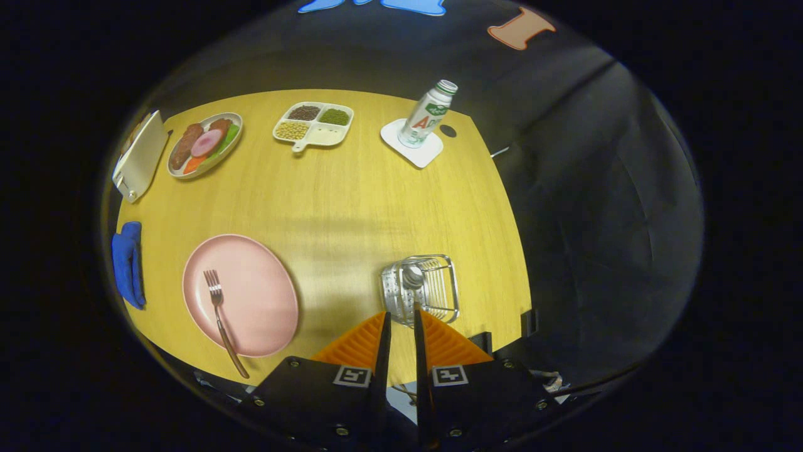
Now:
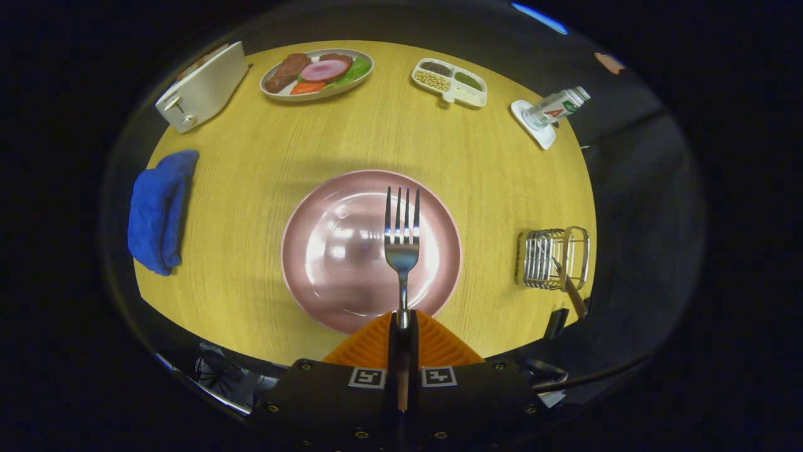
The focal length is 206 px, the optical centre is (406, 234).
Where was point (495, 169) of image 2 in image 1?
[347, 206]
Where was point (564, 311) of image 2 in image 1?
[486, 335]
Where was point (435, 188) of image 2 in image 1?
[280, 242]
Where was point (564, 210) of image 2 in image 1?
[455, 228]
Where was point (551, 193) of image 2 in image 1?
[432, 215]
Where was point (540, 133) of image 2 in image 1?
[419, 150]
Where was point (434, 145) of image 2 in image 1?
[281, 198]
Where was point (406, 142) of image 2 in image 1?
[257, 201]
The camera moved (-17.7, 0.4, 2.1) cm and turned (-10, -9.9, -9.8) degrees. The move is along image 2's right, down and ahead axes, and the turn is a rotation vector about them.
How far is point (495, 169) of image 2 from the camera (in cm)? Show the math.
Match in image 1: (347, 206)
Lens distortion: too large to triangulate
Depth by eye ≈ 30.7 cm
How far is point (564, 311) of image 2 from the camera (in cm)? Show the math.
Match in image 1: (486, 335)
Lens distortion: too large to triangulate
Depth by eye ≈ 33.0 cm
